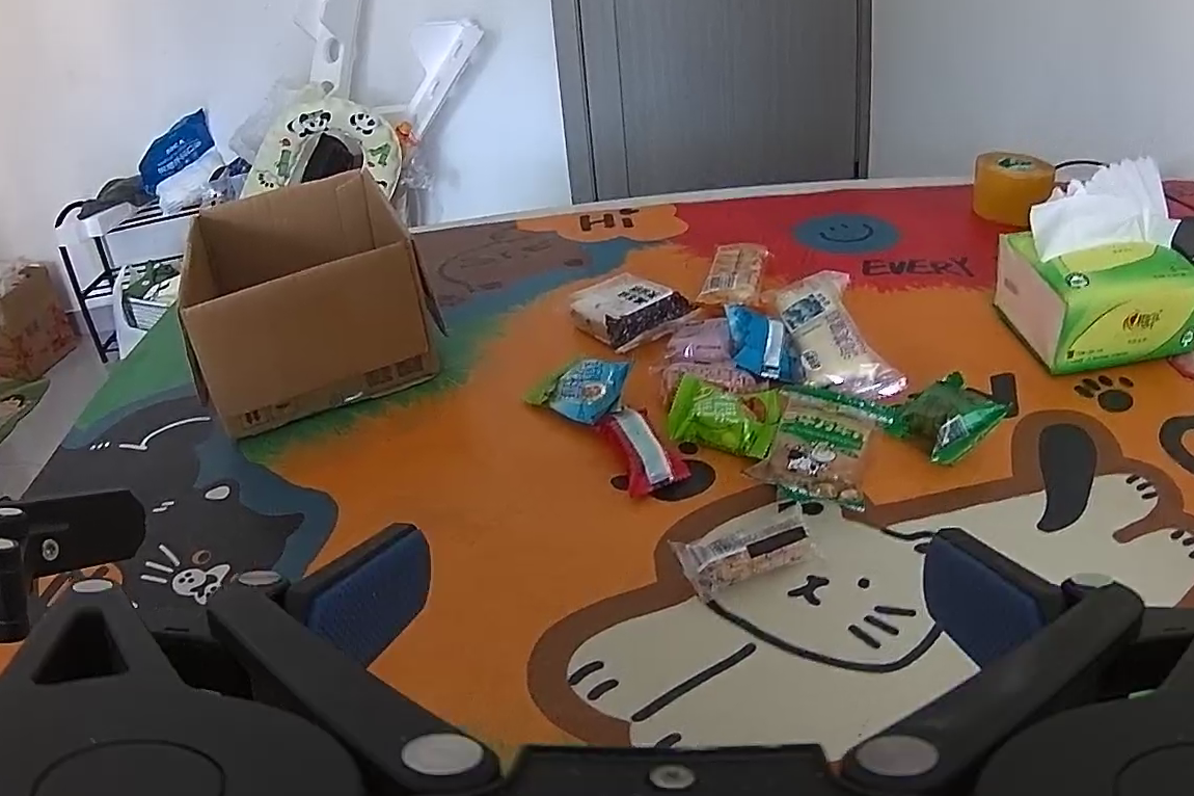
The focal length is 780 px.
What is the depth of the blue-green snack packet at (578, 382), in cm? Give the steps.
Physical size ≈ 3.8 cm
Endpoints: (565, 418), (588, 358)
Size in the image = sqrt((588 - 565)^2 + (418 - 358)^2) = 64 px
Distance from the camera = focal length * physical size / size in the image = 780 * 3.8 / 64 = 46.3 cm
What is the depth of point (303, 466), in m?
0.422
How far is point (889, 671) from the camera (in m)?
0.287
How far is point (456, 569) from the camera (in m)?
0.350
